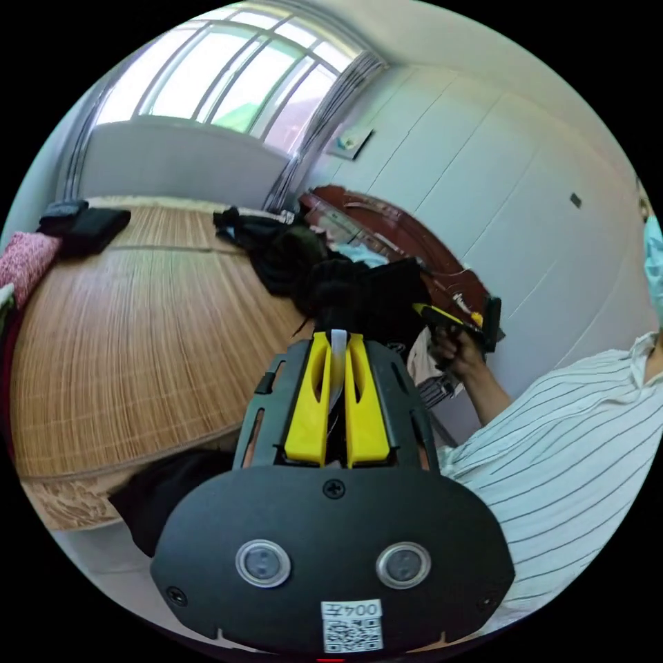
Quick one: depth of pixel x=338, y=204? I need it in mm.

Approximately 1888mm.

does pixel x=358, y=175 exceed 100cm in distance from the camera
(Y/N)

Y.

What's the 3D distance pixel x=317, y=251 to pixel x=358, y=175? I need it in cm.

About 170.3cm, straight-line.

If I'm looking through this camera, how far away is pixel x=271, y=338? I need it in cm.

Roughly 63.1cm.

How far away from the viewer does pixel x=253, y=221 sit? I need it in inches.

It's roughly 38.8in from the lens.

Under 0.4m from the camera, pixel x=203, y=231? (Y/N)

N.

